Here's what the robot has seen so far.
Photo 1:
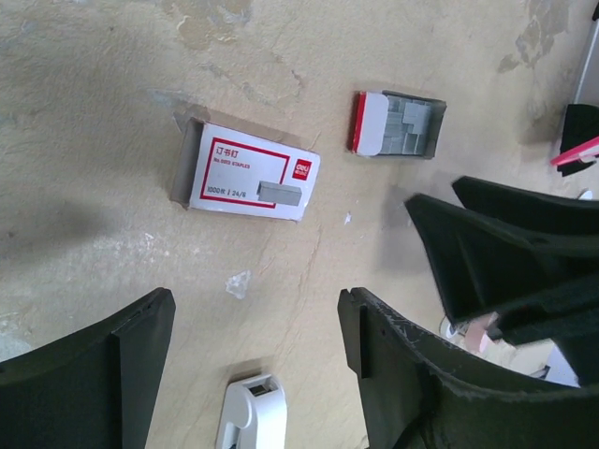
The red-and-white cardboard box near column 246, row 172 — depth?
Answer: Approximately 182 mm
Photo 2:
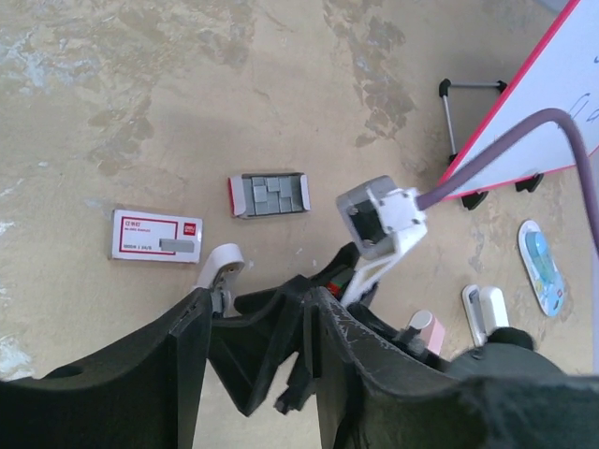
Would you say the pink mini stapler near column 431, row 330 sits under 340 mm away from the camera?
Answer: Nope
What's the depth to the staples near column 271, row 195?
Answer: Approximately 373 mm
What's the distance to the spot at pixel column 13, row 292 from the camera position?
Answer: Approximately 265 mm
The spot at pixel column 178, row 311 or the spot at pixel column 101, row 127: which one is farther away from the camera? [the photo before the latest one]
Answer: The spot at pixel column 178, row 311
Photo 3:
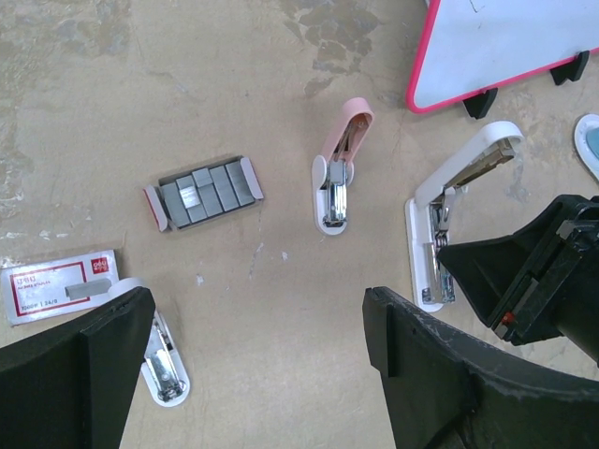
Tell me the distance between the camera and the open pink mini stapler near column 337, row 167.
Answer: Approximately 333 mm
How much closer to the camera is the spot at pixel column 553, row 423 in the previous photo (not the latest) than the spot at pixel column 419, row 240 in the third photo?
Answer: 334 mm
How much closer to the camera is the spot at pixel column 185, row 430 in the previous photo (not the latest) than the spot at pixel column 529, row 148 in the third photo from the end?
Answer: 302 mm
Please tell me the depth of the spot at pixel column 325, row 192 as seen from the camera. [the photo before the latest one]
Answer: Approximately 420 mm
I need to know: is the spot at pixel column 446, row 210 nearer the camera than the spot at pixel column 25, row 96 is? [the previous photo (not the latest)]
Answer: Nope
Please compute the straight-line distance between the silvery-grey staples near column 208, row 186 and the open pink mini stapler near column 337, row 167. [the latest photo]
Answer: Approximately 105 mm
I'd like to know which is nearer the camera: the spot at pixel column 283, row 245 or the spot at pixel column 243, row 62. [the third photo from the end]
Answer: The spot at pixel column 243, row 62
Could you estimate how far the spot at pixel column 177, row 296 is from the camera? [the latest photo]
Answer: Approximately 296 mm
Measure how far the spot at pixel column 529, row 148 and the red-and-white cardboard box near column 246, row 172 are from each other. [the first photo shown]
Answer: Approximately 342 mm
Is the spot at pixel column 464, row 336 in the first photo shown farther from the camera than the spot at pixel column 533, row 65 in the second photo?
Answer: Yep
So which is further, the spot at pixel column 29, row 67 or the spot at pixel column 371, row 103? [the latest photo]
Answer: The spot at pixel column 371, row 103
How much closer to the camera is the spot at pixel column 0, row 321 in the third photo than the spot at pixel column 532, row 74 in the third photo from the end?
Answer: 108 mm
